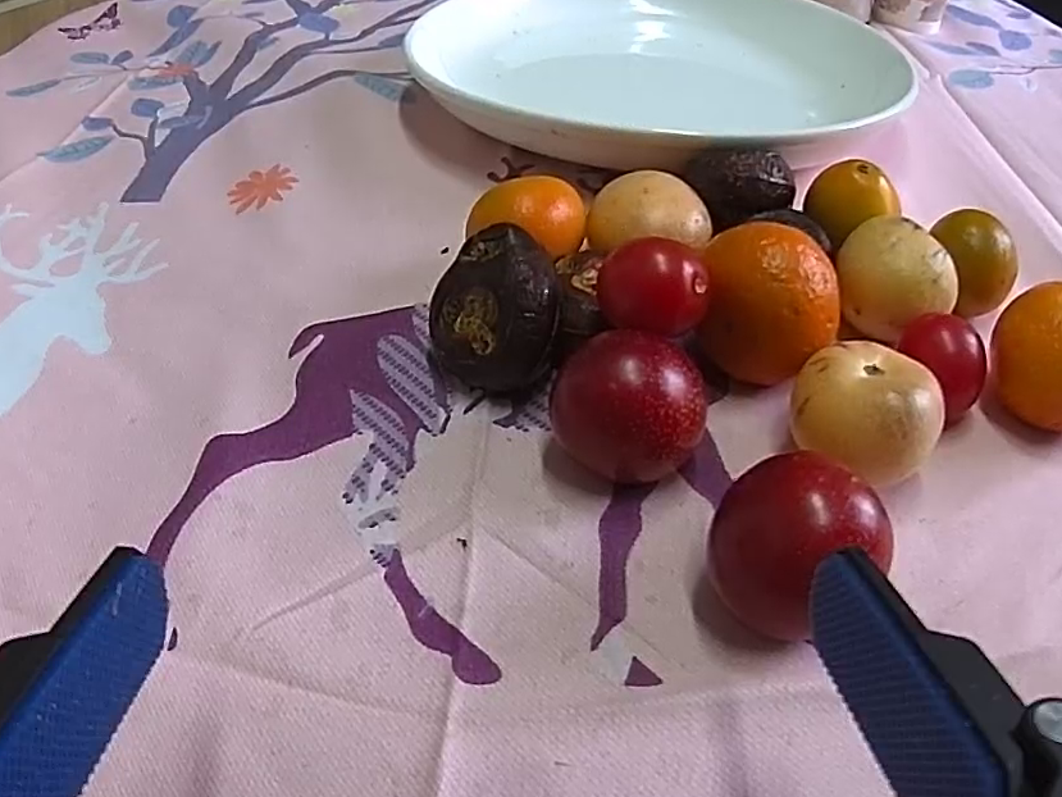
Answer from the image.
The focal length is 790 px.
The white plate at <587, 68> is the target; the vertical direction the dark fruit at <629, 391> needs to travel in the image is up.
Against the white plate at <587, 68>, in depth from the camera, the dark fruit at <629, 391> is closer.
